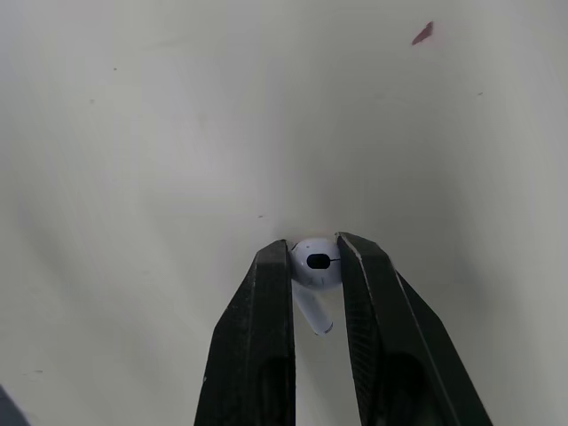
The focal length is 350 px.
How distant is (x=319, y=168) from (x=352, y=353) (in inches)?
1.98

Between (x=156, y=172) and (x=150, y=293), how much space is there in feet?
0.14

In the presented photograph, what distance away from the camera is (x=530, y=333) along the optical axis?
0.383 feet

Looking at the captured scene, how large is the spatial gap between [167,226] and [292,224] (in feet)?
0.13

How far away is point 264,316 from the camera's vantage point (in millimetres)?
67

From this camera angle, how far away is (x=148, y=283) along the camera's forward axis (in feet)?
0.37

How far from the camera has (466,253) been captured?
0.354ft

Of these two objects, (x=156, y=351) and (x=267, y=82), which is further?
(x=156, y=351)

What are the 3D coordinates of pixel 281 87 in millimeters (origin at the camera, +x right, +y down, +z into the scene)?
(-1, -35, 94)

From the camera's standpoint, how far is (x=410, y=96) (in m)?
0.09

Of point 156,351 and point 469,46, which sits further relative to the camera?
point 156,351

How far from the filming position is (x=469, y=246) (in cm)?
10.7

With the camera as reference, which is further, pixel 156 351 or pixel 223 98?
pixel 156 351

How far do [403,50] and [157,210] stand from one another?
83 millimetres

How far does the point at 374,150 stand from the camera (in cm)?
9.9

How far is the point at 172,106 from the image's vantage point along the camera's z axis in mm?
95

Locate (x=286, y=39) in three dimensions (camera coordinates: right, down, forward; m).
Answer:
(0.000, -0.046, 0.090)

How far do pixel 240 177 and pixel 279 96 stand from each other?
0.03 metres

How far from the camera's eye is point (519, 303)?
11.4 cm

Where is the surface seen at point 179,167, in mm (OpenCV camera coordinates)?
(-31, -14, 101)
